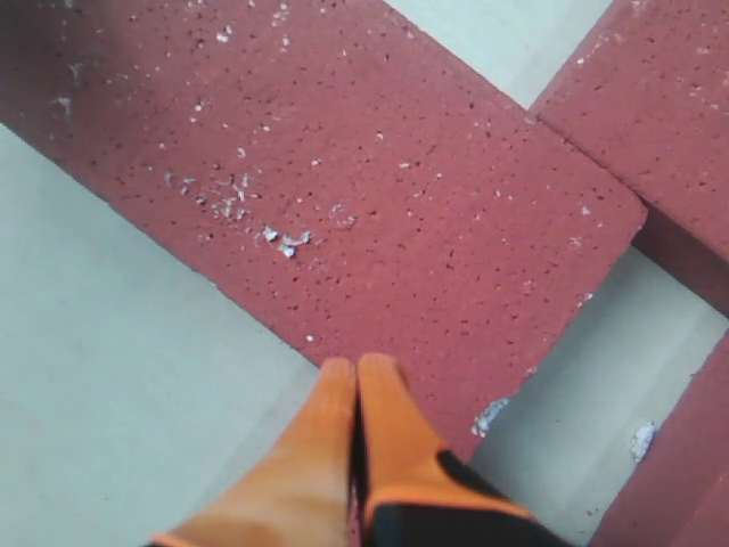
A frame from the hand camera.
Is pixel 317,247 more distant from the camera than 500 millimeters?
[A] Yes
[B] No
[B] No
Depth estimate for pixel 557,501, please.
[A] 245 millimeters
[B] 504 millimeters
[A] 245 millimeters
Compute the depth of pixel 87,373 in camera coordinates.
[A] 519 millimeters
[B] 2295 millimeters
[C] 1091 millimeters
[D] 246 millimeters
[D] 246 millimeters
